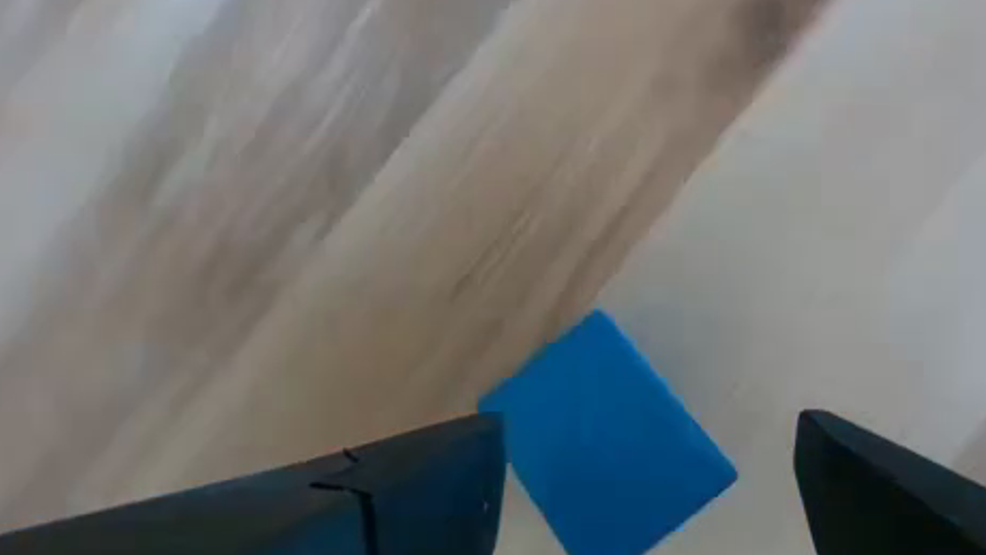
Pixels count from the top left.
**Need depth of the blue block at (620,466) from the camera. No need to be exact.**
Estimated at 12 cm.

**width of the blue block at (620,466)? No need to be exact.**
I'd say 4 cm.

